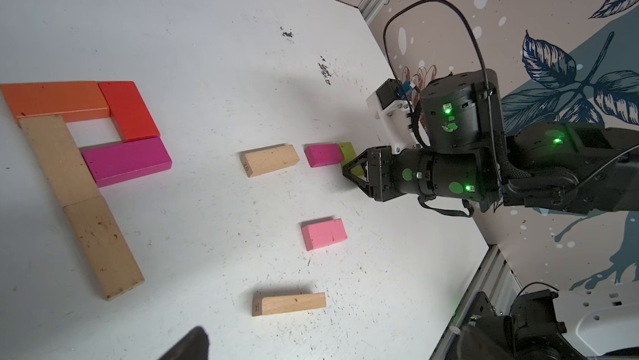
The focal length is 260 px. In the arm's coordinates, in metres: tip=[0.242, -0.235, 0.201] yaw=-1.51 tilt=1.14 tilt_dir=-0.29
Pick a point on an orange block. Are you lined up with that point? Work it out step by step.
Orange block: at (72, 99)
Where the gripper would land, going straight down: (204, 353)
Gap right in the image ~ -0.159 m
Gap up in the image ~ 0.176 m
Image right, in the arm's axes = (cos(yaw), sin(yaw)) = (cos(-1.51), sin(-1.51)) = (0.061, -0.998)
Image up, in the arm's axes = (-sin(yaw), cos(yaw)) = (0.998, 0.061)
Move = gap right * image right + gap up * image up = -0.159 * (0.061, -0.998) + 0.176 * (0.998, 0.061) = (0.166, 0.169) m
New position = tip + move = (0.242, -0.235) + (0.166, 0.169) = (0.408, -0.066) m
Length of the move = sqrt(0.166**2 + 0.169**2) = 0.237 m
Lined up (within 0.02 m)? 0.237 >= 0.02, so no
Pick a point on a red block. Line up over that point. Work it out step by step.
Red block: at (135, 125)
Where the gripper would land, going straight down: (204, 353)
Gap right in the image ~ -0.112 m
Gap up in the image ~ 0.175 m
Image right, in the arm's axes = (cos(yaw), sin(yaw)) = (cos(-1.51), sin(-1.51)) = (0.061, -0.998)
Image up, in the arm's axes = (-sin(yaw), cos(yaw)) = (0.998, 0.061)
Move = gap right * image right + gap up * image up = -0.112 * (0.061, -0.998) + 0.175 * (0.998, 0.061) = (0.168, 0.122) m
New position = tip + move = (0.242, -0.235) + (0.168, 0.122) = (0.410, -0.113) m
Length of the move = sqrt(0.168**2 + 0.122**2) = 0.208 m
Already lined up (within 0.02 m)? 0.208 >= 0.02, so no
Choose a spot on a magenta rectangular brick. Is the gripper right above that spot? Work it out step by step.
Magenta rectangular brick: at (120, 163)
Where the gripper would land, going straight down: (204, 353)
Gap right in the image ~ -0.109 m
Gap up in the image ~ 0.135 m
Image right, in the arm's axes = (cos(yaw), sin(yaw)) = (cos(-1.51), sin(-1.51)) = (0.061, -0.998)
Image up, in the arm's axes = (-sin(yaw), cos(yaw)) = (0.998, 0.061)
Move = gap right * image right + gap up * image up = -0.109 * (0.061, -0.998) + 0.135 * (0.998, 0.061) = (0.128, 0.117) m
New position = tip + move = (0.242, -0.235) + (0.128, 0.117) = (0.370, -0.118) m
Length of the move = sqrt(0.128**2 + 0.117**2) = 0.173 m
Lined up (within 0.02 m)? 0.173 >= 0.02, so no
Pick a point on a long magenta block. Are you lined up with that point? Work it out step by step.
Long magenta block: at (322, 155)
Where the gripper would land, going straight down: (204, 353)
Gap right in the image ~ 0.104 m
Gap up in the image ~ 0.242 m
Image right, in the arm's axes = (cos(yaw), sin(yaw)) = (cos(-1.51), sin(-1.51)) = (0.061, -0.998)
Image up, in the arm's axes = (-sin(yaw), cos(yaw)) = (0.998, 0.061)
Move = gap right * image right + gap up * image up = 0.104 * (0.061, -0.998) + 0.242 * (0.998, 0.061) = (0.248, -0.089) m
New position = tip + move = (0.242, -0.235) + (0.248, -0.089) = (0.490, -0.324) m
Length of the move = sqrt(0.248**2 + (-0.089)**2) = 0.263 m
Lined up (within 0.02 m)? 0.263 >= 0.02, so no
